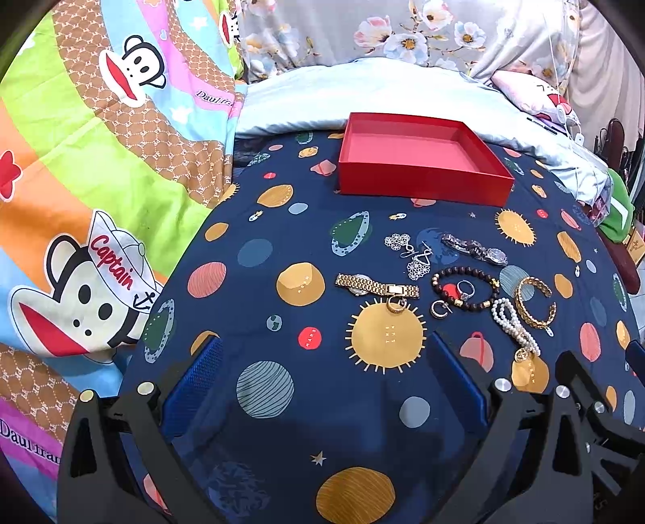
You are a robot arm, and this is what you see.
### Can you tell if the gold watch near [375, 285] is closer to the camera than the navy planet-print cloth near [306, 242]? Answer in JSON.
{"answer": true}

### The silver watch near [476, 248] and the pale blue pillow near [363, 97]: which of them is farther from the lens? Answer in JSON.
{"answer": "pale blue pillow"}

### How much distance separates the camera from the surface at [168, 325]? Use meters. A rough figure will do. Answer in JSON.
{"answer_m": 0.21}

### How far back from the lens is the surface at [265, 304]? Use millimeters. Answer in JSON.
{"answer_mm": 222}

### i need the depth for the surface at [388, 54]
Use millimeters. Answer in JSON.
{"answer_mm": 848}

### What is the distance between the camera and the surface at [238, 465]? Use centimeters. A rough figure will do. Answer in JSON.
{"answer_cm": 13}

